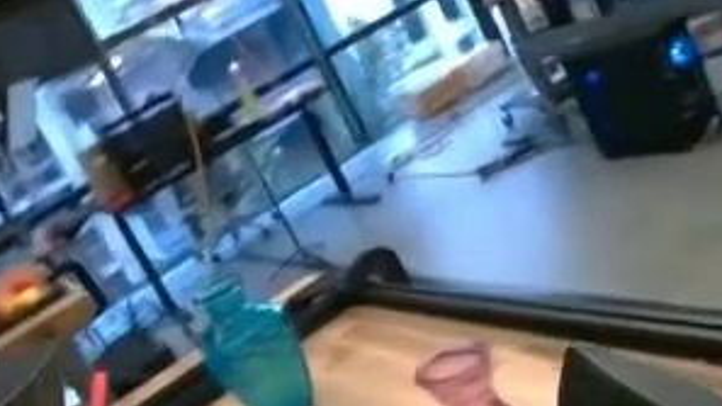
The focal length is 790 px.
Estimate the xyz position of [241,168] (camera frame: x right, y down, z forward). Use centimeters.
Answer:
(-73.5, -20.4, 477.5)

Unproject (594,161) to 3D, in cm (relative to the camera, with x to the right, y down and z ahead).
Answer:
(102.7, -17.8, 371.9)

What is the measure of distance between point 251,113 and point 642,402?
4.71 metres

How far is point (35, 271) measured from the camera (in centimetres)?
195.9

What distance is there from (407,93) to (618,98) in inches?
71.58

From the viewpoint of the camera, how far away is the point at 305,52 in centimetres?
489.0

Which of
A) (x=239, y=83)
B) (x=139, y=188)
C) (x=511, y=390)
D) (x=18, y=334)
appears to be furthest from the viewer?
(x=239, y=83)

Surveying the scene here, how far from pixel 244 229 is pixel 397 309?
13.376 ft

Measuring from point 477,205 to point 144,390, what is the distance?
312.9 cm

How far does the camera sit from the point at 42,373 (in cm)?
9.2

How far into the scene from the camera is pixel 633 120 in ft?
11.44

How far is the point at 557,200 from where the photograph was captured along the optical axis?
3.45 m

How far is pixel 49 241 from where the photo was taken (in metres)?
4.04

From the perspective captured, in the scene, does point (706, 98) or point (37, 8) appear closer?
point (706, 98)

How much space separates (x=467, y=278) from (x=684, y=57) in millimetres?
1222

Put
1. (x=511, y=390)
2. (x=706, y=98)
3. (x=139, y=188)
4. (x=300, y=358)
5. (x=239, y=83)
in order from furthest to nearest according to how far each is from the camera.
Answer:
(x=239, y=83) → (x=139, y=188) → (x=706, y=98) → (x=300, y=358) → (x=511, y=390)

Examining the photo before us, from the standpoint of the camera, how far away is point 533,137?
4.39 metres

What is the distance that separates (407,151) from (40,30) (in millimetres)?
2335

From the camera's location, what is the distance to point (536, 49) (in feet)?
12.73

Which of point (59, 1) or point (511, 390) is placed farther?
point (59, 1)

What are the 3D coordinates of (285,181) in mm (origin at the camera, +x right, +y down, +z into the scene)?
(-479, -132, 4882)

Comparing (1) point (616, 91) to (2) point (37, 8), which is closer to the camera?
(1) point (616, 91)

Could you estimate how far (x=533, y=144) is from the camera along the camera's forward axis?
4.34 metres
